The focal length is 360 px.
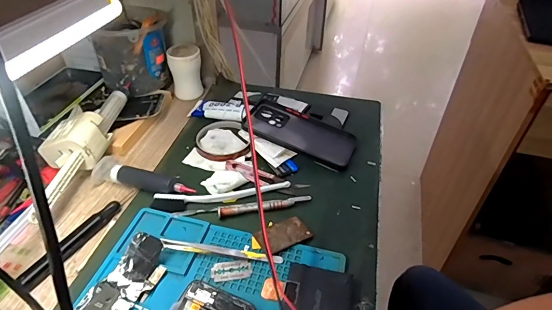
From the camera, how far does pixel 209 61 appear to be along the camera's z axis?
636 millimetres

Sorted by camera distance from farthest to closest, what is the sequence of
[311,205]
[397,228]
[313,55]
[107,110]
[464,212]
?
[313,55] > [397,228] > [464,212] > [107,110] > [311,205]

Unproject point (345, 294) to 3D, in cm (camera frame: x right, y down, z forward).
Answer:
(6.8, 13.6, 35.9)

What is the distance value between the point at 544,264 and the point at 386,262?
456 mm

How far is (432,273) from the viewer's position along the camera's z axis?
0.69 m

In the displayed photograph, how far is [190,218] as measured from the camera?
429 mm

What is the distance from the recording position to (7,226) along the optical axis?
423 mm

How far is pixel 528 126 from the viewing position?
2.258ft

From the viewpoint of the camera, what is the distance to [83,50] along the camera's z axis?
2.193 ft

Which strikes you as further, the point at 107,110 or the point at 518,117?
the point at 518,117

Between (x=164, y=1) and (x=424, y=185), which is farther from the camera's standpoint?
(x=424, y=185)

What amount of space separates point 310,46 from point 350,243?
6.781 ft

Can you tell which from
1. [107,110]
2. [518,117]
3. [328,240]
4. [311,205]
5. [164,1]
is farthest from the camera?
[518,117]

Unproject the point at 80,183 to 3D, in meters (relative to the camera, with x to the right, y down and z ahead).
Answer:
(-0.259, 0.038, 0.482)

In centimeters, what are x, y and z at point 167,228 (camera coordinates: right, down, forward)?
(-12.5, 8.4, 41.9)

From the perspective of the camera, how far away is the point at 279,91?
0.64 metres

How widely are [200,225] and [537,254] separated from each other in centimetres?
99.7

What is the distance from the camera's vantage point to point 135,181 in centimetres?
46.7

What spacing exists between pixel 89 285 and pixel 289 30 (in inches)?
79.42

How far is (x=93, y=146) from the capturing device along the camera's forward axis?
1.503ft

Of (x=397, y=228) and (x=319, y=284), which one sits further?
(x=397, y=228)

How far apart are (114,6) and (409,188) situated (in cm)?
138.1

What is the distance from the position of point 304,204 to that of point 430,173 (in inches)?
44.52
